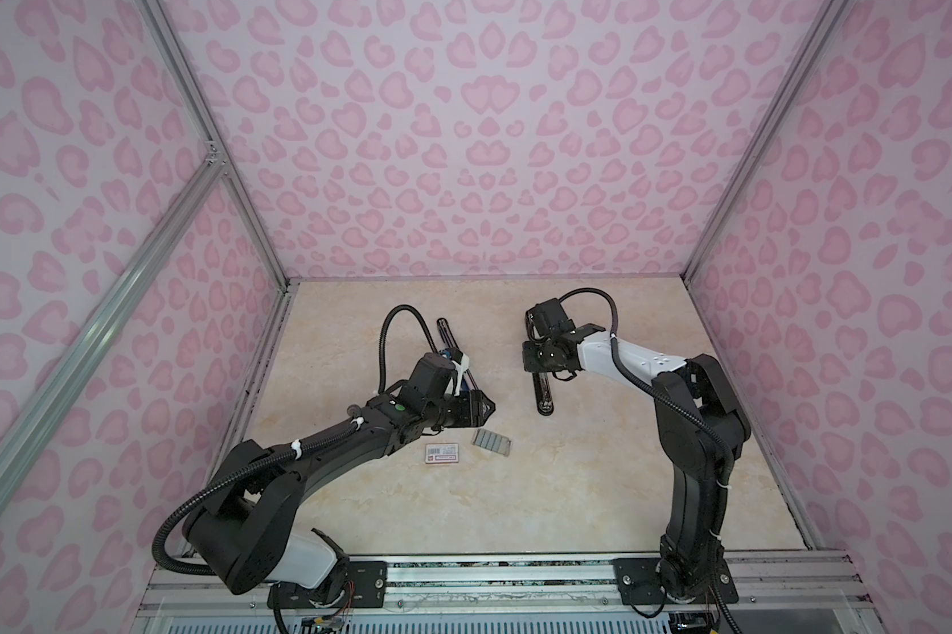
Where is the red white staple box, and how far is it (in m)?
(435, 453), 0.888 m
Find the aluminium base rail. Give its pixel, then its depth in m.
(400, 593), 0.744 m
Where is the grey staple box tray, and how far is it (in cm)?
(492, 441), 91.8 cm
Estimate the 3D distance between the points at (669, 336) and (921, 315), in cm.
48.8
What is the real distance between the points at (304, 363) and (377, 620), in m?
0.569
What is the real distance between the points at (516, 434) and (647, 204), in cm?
66.7
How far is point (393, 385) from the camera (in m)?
0.690
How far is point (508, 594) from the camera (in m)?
0.741
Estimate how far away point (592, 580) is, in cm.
76.3
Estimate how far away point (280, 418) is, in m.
0.960
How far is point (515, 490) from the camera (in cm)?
86.0
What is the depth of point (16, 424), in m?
0.525
